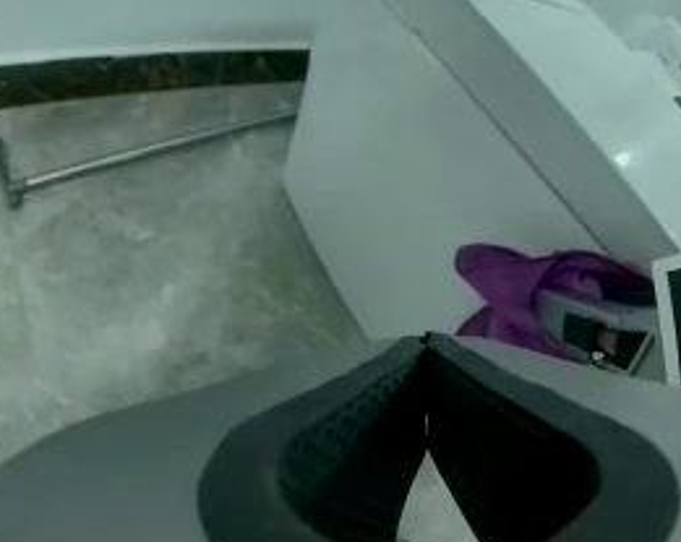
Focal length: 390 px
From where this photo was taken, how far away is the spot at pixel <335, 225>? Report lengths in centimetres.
approximately 60.9 centimetres
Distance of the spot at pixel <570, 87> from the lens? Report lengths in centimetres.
approximately 26.3 centimetres
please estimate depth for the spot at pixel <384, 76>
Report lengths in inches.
approximately 14.9 inches
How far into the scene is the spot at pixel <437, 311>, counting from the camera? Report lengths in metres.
approximately 0.476 metres
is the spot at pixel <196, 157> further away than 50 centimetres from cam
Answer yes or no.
yes
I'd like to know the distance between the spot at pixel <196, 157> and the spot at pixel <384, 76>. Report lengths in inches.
approximately 17.8 inches
